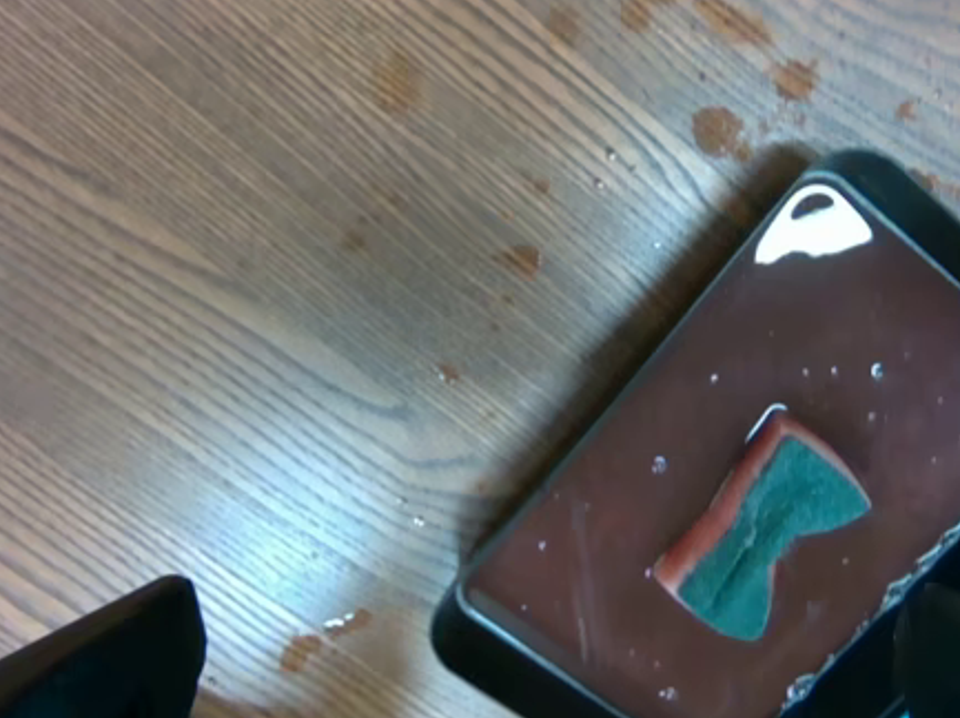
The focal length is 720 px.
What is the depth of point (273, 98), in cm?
29.1
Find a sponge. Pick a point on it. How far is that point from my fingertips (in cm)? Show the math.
Where the fingertips would meet: at (545, 617), depth ~ 9.5 cm
Sponge: at (788, 497), depth ~ 30.7 cm
Ahead = object depth - fingertip depth = 30.7 - 9.5 = 21.2 cm
Right of the fingertips ~ 10.1 cm
Down from the fingertips ~ 2.4 cm
Straight-line distance = sqrt(ahead**2 + right**2 + down**2) = sqrt(21.2**2 + 10.1**2 + 2.4**2) = 23.6 cm
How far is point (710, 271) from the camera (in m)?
0.31
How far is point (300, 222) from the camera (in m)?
0.30
